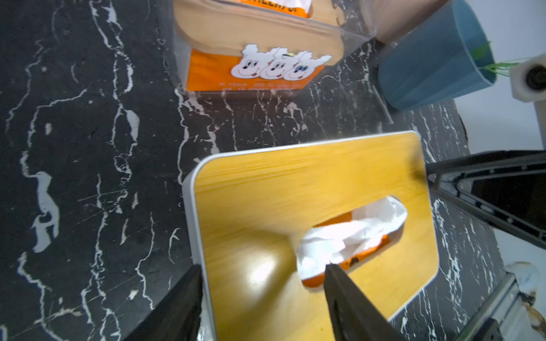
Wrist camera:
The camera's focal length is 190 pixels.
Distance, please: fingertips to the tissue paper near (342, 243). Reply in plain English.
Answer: Measured from the fingertips, the tissue paper is 56mm away.
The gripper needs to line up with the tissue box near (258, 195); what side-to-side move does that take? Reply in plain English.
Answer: The arm's lateral step to align the jaws with the tissue box near (258, 195) is 4mm to the left.
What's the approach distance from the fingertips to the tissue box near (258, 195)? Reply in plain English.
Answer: Moving straight along its axis, the tool tip reaches the level of the tissue box near (258, 195) after 23mm.
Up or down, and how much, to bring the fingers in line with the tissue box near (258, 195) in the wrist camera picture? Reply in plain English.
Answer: The up/down move of the end effector in its own frame that lines it up with the tissue box near (258, 195) is 28mm up.
